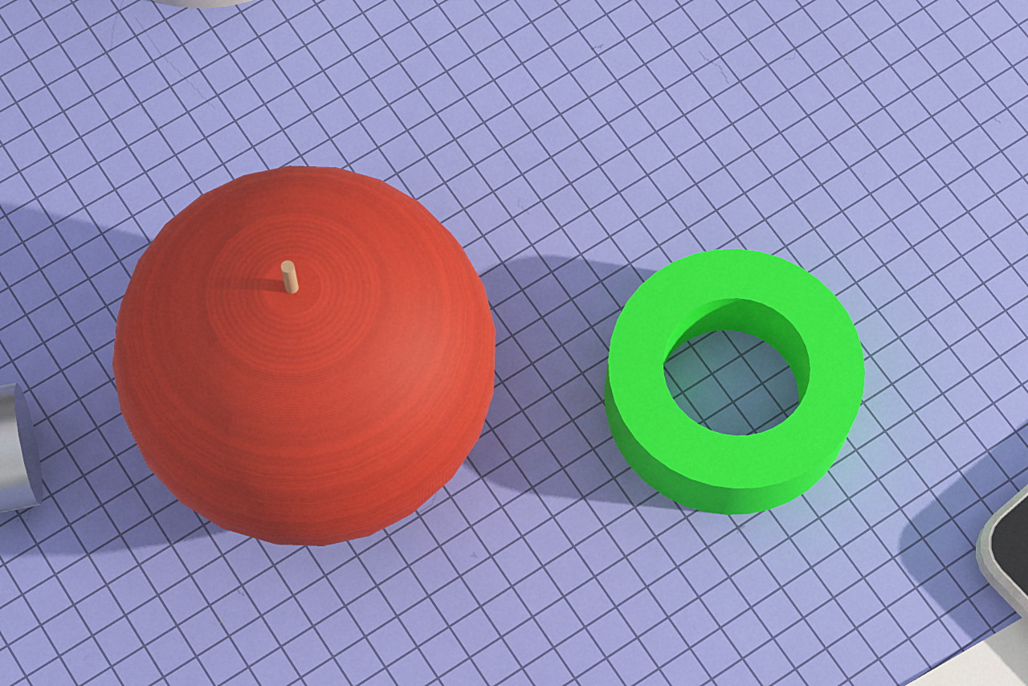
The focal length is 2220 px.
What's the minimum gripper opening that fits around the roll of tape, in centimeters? 5.5 cm
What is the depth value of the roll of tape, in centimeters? 49.3 cm
